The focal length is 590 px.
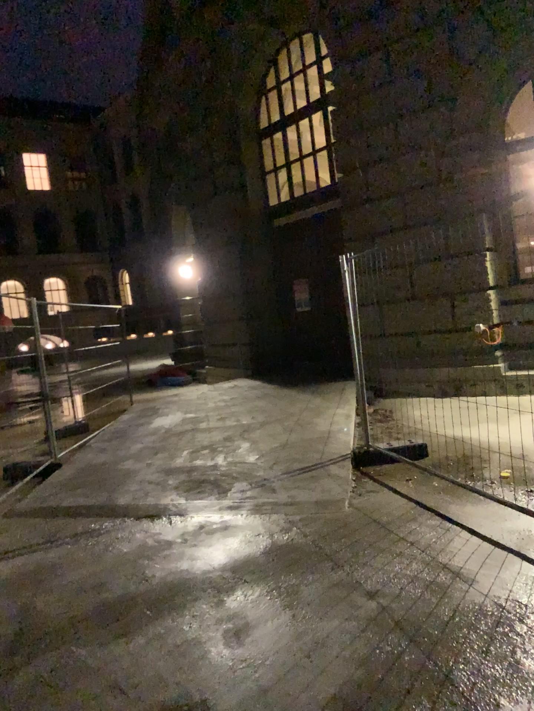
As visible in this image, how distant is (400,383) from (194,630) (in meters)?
2.69

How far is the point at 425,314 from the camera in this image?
14.1ft

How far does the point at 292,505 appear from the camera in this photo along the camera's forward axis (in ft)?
14.4

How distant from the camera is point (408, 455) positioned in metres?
4.58

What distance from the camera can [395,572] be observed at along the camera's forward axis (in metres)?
3.12

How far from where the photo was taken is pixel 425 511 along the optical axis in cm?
400

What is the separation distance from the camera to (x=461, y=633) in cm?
249

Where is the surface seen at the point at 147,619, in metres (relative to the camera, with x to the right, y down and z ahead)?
(-0.58, 1.33, 2.89)

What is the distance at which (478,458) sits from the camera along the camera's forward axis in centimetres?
390

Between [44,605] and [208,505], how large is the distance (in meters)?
1.59

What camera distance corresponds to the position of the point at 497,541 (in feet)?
11.1

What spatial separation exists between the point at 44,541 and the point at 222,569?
5.10 feet

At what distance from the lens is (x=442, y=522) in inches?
149

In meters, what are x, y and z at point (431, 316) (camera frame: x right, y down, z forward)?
(1.18, -0.22, 4.22)

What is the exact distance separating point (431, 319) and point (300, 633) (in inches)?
94.5

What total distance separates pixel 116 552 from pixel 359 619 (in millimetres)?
1805

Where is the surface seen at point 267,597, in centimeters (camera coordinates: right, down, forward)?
(1, 126, 298)
